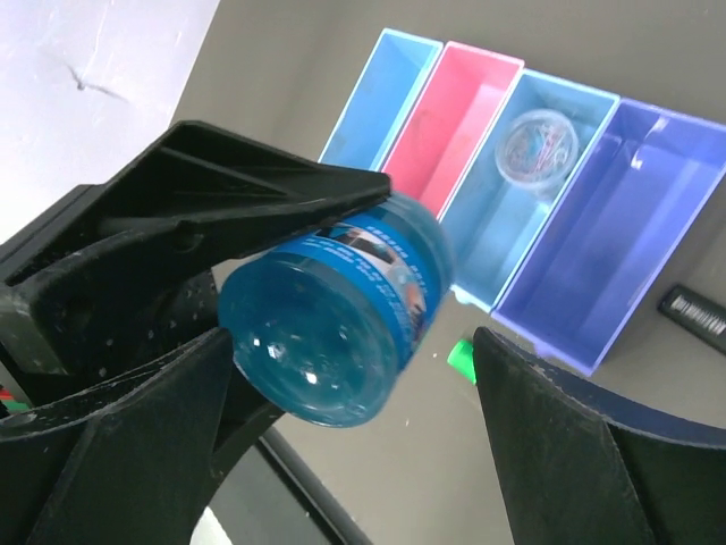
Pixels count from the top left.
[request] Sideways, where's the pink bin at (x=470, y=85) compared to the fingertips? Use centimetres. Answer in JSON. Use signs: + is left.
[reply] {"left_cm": -10.3}
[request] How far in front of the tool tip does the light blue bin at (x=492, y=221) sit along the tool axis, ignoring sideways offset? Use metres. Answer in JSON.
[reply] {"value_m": 0.213}
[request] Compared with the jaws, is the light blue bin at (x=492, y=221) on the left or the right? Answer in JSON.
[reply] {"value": "right"}
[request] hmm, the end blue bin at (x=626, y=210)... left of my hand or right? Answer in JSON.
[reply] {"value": "right"}
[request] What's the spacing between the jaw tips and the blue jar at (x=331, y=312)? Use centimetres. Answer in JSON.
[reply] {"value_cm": 2.7}
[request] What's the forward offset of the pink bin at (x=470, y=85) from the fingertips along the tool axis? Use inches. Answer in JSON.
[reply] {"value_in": 12.4}
